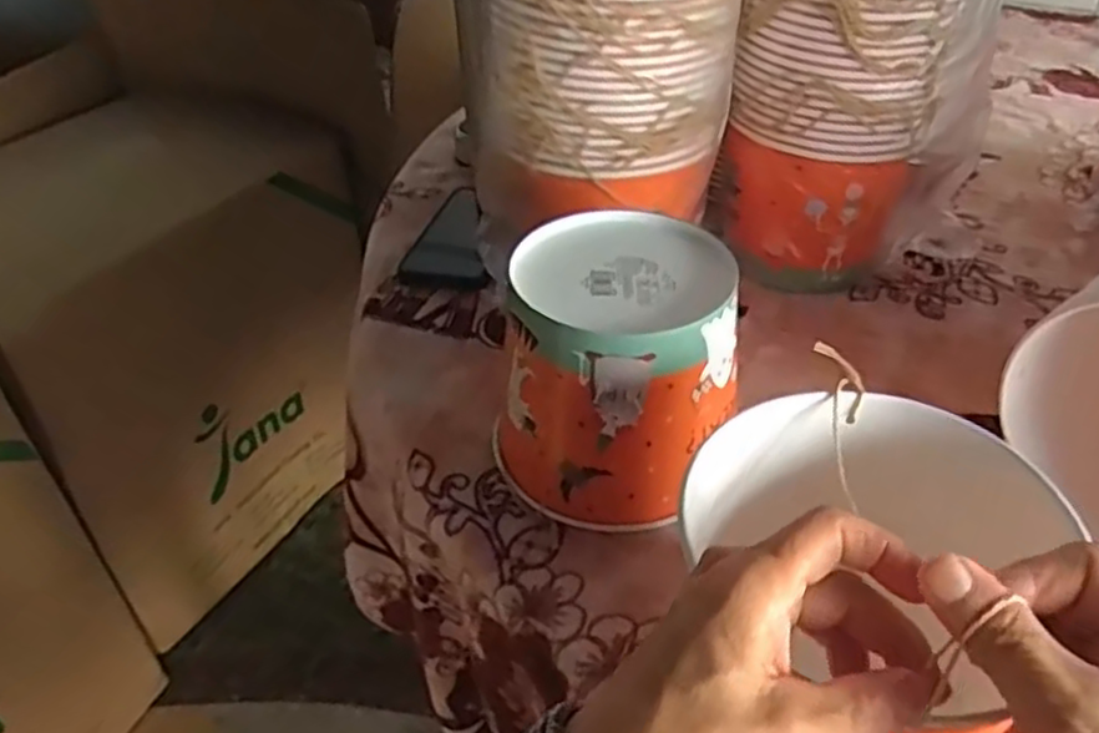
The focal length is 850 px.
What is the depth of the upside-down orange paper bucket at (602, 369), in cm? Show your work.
Opposite edges: (616, 210), (616, 531)
Real span: about 19.3 cm
Span in the image = 531 - 210 = 321 px
Distance from the camera = focal length * real span / span in the image = 850 * 19.3 / 321 = 51.1 cm
